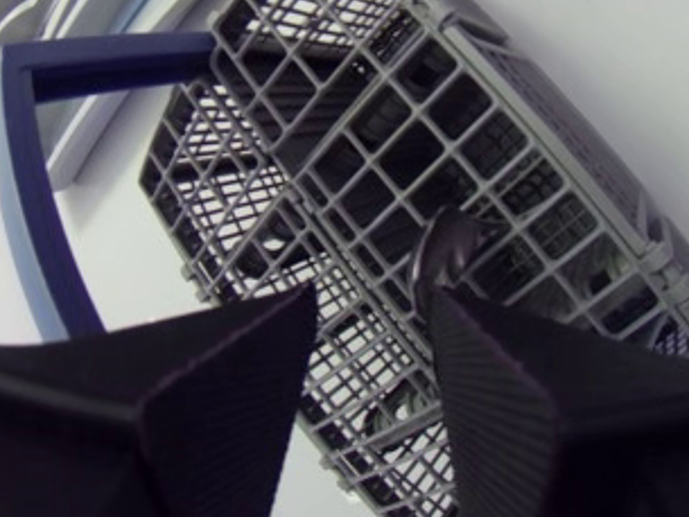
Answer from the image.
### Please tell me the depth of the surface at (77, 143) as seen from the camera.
roughly 41.1 cm

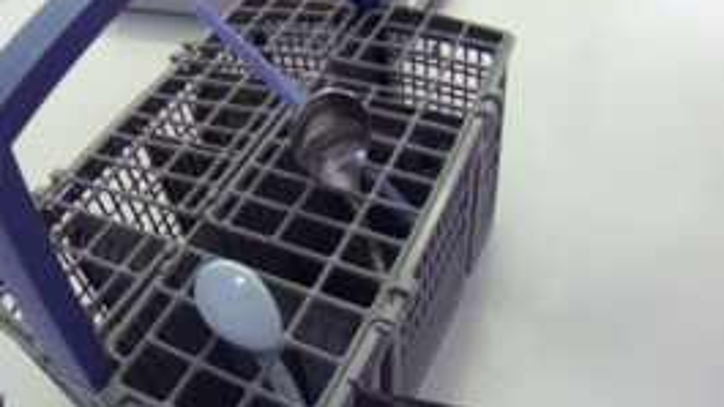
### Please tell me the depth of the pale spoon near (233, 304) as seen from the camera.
roughly 15.0 cm

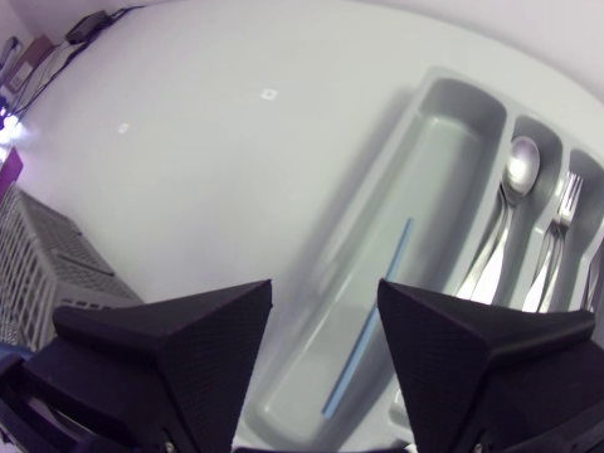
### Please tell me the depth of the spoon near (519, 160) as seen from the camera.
roughly 20.3 cm

